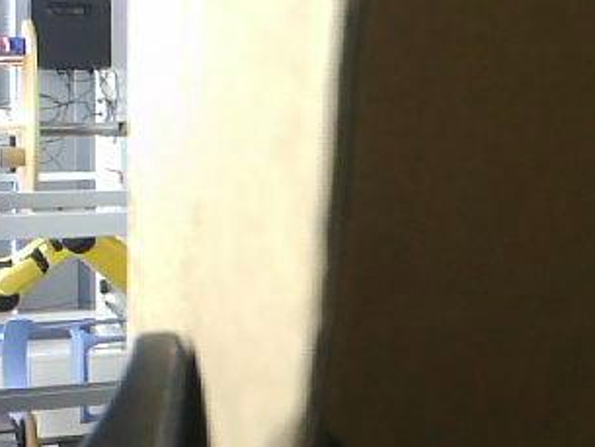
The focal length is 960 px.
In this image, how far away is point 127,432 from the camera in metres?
0.092

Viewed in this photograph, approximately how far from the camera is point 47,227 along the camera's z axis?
1.835 m

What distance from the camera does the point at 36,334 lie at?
530.9 centimetres

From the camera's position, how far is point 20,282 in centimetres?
431.1

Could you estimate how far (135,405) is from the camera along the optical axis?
0.097 metres

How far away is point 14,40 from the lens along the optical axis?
542.7 centimetres
